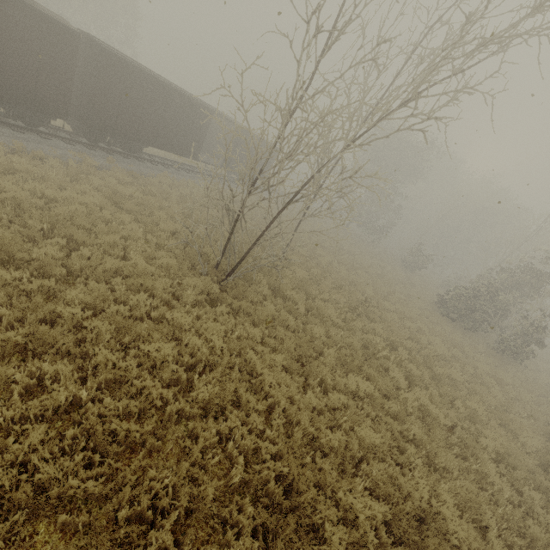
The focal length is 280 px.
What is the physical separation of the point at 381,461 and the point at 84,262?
337 inches

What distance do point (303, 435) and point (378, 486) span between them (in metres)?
1.65

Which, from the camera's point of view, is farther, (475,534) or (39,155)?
(39,155)

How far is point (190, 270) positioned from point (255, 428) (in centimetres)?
610

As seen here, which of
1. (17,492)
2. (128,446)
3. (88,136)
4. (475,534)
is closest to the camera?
(17,492)

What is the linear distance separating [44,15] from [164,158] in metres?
10.6

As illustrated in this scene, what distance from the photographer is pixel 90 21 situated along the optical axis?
28688 mm

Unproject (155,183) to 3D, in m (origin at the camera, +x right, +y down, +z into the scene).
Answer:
(-6.90, -5.27, 15.83)

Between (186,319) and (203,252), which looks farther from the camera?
(203,252)

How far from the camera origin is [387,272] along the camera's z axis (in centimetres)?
2408

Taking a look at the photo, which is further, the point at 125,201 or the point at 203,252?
the point at 125,201

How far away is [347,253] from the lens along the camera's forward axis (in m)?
23.0

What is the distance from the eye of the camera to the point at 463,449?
7.85 metres

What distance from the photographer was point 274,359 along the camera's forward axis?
751 centimetres

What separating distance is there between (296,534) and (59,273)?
708cm

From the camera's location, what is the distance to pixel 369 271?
69.7 ft

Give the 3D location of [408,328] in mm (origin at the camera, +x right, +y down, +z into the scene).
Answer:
(6803, 2734, 14000)

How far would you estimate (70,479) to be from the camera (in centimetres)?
329

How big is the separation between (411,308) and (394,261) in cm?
1453

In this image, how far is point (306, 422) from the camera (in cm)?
586

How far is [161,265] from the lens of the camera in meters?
9.03

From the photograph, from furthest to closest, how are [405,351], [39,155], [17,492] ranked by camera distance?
[39,155], [405,351], [17,492]
